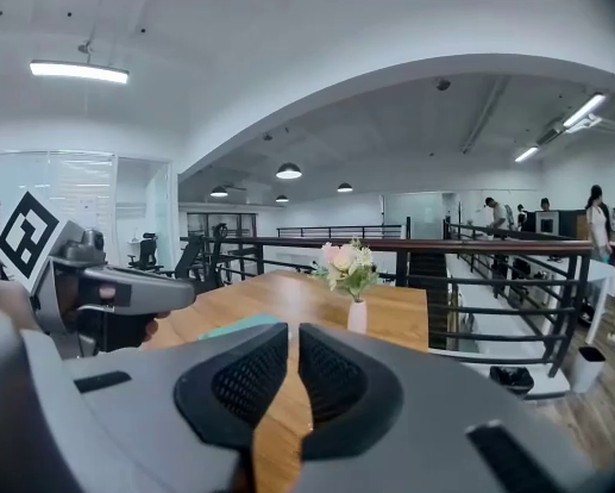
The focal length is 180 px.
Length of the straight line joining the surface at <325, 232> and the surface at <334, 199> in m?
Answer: 1.25
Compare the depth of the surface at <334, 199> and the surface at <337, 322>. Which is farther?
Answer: surface at <334, 199>
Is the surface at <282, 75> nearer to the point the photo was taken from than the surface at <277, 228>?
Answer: Yes.
